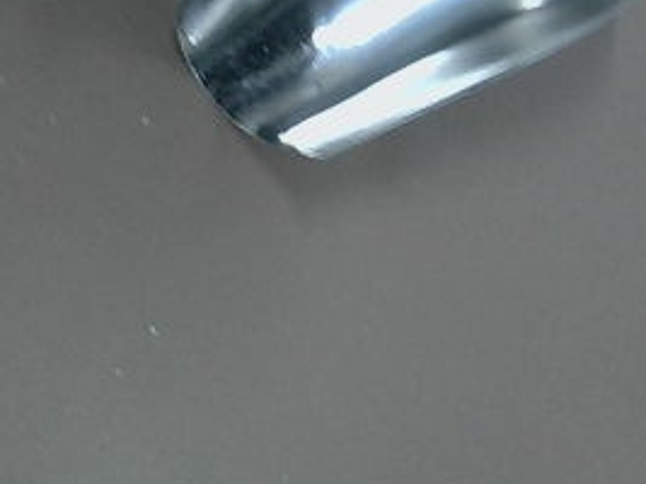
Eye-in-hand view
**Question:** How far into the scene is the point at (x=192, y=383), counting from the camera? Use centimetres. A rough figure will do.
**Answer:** 34 cm from the camera.

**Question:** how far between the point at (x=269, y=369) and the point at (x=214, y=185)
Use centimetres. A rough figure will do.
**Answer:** I'd say 6 cm.

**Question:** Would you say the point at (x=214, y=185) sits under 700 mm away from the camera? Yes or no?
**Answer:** yes

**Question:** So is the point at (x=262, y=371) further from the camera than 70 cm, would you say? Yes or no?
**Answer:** no

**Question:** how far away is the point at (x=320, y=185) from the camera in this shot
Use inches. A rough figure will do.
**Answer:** 13 in or so.

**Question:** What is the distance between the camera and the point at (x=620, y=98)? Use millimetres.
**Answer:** Around 354 mm.

